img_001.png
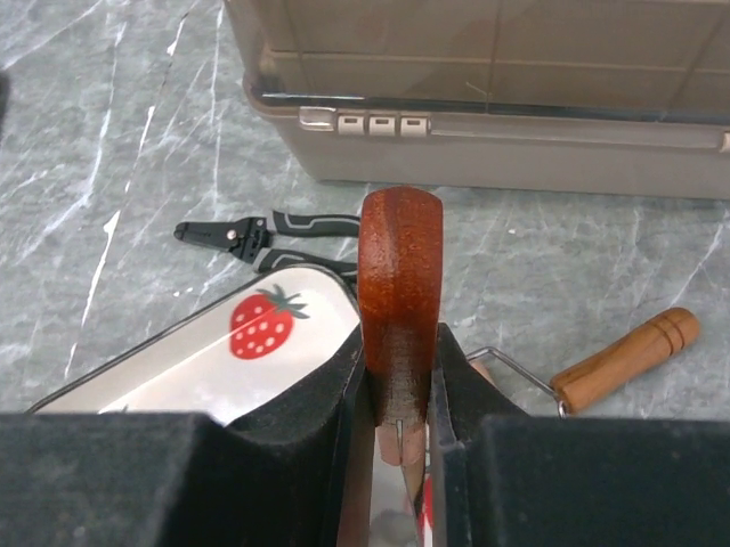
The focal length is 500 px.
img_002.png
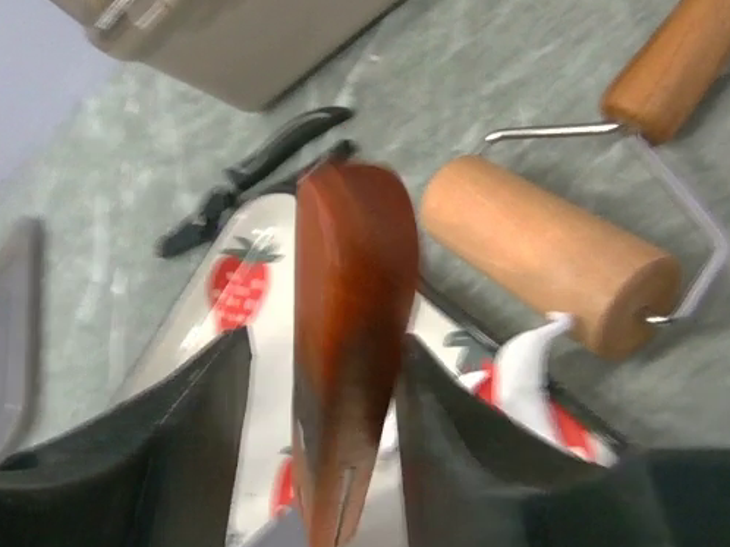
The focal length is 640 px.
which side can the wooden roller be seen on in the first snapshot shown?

Right

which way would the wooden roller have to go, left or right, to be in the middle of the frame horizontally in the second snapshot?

Left

